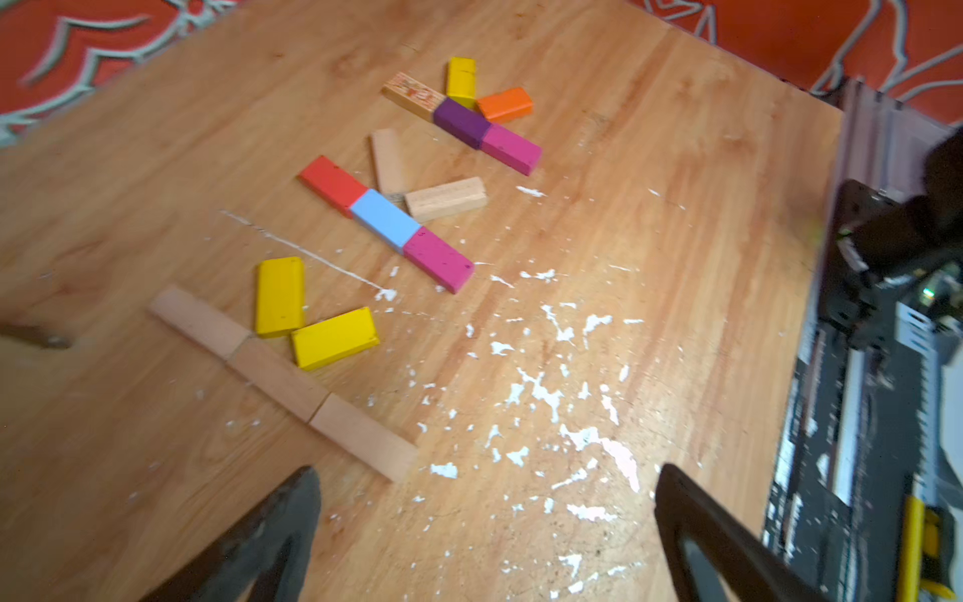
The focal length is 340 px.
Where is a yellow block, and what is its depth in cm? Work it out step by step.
Pixel: (335, 337)
Edge pixels: (327, 319), (341, 359)
Span in pixels = sqrt((341 - 327)**2 + (359 - 319)**2) = 42 px
Physical span ~ 3.2 cm
Depth = focal length * physical span / span in pixels = 340 * 3.2 / 42 = 25.9 cm
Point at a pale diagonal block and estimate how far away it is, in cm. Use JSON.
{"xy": [388, 160], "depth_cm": 33.2}
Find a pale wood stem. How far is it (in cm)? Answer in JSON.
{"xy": [281, 375], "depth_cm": 24.9}
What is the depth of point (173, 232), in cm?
29.1
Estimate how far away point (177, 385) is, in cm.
24.9
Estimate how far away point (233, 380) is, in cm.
25.5
